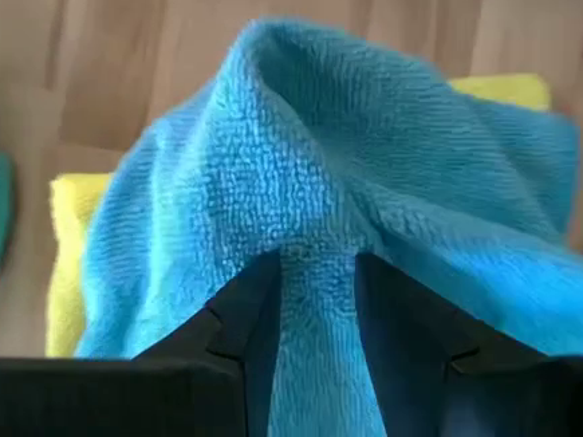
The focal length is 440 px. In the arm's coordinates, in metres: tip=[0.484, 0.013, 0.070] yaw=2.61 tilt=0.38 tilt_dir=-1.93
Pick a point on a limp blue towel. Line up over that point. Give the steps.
Limp blue towel: at (326, 160)
Spot straight below the gripper: (323, 275)
Offset right in the picture: about 0.002 m
Offset up in the picture: about 0.029 m
Picture right, in the arm's axes = (cos(yaw), sin(yaw)) = (cos(2.61), sin(2.61)) = (-0.862, 0.507)
Picture up, in the arm's axes = (-sin(yaw), cos(yaw)) = (-0.507, -0.862)
Move = offset right * picture right + offset up * picture up = 0.002 * (-0.862, 0.507) + 0.029 * (-0.507, -0.862) = (-0.016, -0.024) m
Goal = tip + move = (0.484, 0.013) + (-0.016, -0.024) = (0.468, -0.011) m
Length of the move = sqrt((-0.016)^2 + (-0.024)^2) = 0.029 m
Lined up to begin with (within 0.02 m)? 0.029 >= 0.02, so no
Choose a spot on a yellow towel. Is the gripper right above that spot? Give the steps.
Yellow towel: at (519, 89)
Spot straight below the gripper: (323, 275)
Offset right in the picture: about 0.074 m
Offset up in the picture: about 0.061 m
Picture right, in the arm's axes = (cos(yaw), sin(yaw)) = (cos(2.61), sin(2.61)) = (-0.862, 0.507)
Picture up, in the arm's axes = (-sin(yaw), cos(yaw)) = (-0.507, -0.862)
Move = offset right * picture right + offset up * picture up = 0.074 * (-0.862, 0.507) + 0.061 * (-0.507, -0.862) = (-0.095, -0.015) m
Goal = tip + move = (0.484, 0.013) + (-0.095, -0.015) = (0.389, -0.002) m
Length of the move = sqrt((-0.095)^2 + (-0.015)^2) = 0.096 m
Lined up (within 0.02 m)? 0.096 >= 0.02, so no
